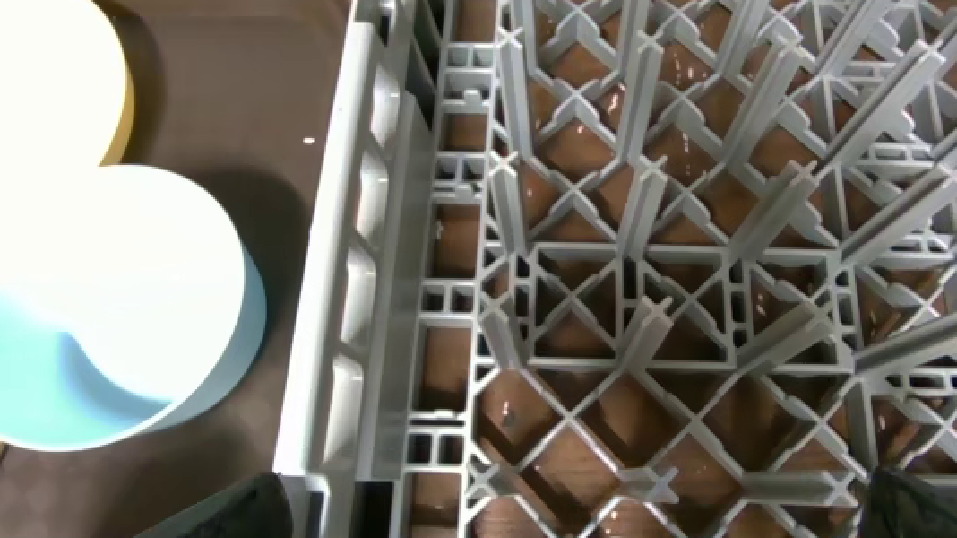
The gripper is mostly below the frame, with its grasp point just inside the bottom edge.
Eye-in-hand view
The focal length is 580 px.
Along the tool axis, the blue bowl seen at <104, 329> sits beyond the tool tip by 170 mm.
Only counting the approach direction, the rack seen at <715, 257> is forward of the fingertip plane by 187 mm.
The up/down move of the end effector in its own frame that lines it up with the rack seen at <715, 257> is 21 mm down.
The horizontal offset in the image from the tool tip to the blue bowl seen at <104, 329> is 219 mm to the left.
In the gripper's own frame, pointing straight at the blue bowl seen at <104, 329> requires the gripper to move down.
